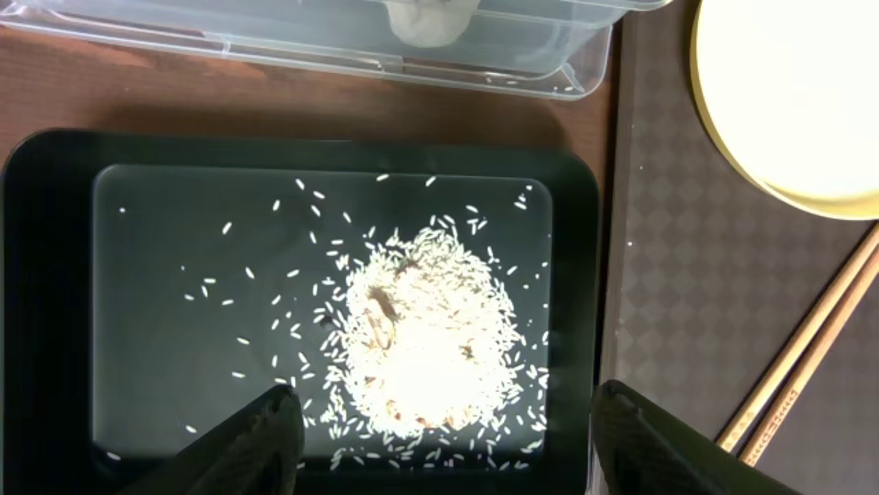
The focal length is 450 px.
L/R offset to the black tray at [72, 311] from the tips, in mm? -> 188mm to the left
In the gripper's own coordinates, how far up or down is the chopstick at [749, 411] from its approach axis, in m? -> 0.128m down
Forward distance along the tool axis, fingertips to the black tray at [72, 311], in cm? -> 11.6cm
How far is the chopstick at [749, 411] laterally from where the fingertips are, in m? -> 0.181m to the right
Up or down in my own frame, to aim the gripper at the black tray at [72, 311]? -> down
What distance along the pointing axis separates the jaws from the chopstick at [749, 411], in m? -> 0.121m
